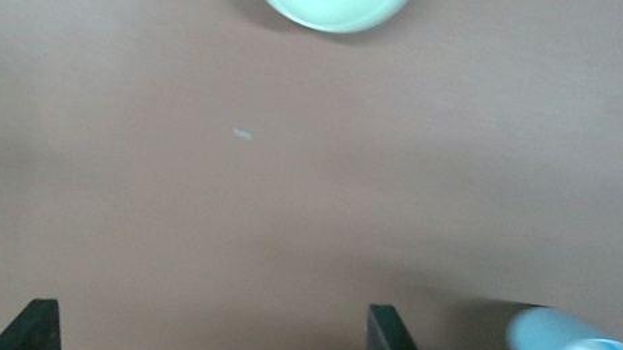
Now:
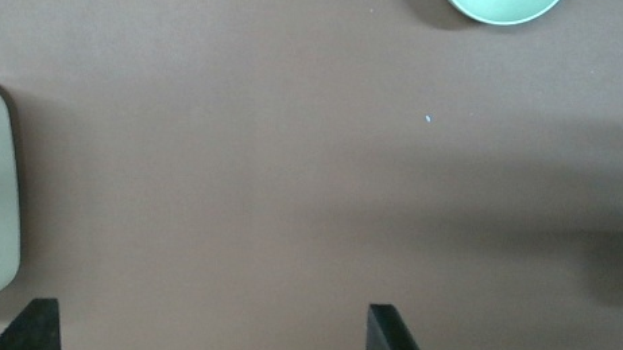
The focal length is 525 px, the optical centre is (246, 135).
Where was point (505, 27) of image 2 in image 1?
[336, 35]
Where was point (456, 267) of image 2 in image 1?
[261, 311]
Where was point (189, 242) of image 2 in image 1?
out of view
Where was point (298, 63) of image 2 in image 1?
[93, 49]
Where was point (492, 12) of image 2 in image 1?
[321, 14]
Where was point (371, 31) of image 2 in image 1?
[183, 21]
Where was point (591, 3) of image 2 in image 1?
[444, 18]
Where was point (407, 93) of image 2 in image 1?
[220, 100]
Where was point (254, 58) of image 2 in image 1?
[40, 37]
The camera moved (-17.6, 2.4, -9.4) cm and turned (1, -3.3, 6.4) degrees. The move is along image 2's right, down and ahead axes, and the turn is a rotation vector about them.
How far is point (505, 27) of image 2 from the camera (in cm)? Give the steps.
Match in image 1: (336, 35)
Lens distortion: small
With the camera's turn undone = (336, 35) rotated by (-1, 3.3, -6.4) degrees = (356, 32)
Parallax in x = 356 - 505 = -149 px
Pixels from centre = 356 - 246 = 110 px
Depth = (focal length * move right - pixels from centre * move ahead) / parallax = (525 * (-17.6) - 110 * (-9.4)) / (-149) = (-9240 - (-1034)) / (-149) = -8206 / (-149) = 55.1 cm
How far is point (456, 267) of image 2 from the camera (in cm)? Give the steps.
Match in image 1: (261, 311)
Lens distortion: small
With the camera's turn undone = (261, 311) rotated by (-1, 3.3, -6.4) degrees = (312, 318)
Parallax in x = 312 - 456 = -144 px
Pixels from centre = 312 - 246 = 66 px
Depth = (focal length * move right - pixels from centre * move ahead) / parallax = (525 * (-17.6) - 66 * (-9.4)) / (-144) = (-9240 - (-620.4)) / (-144) = -8619.6 / (-144) = 59.9 cm
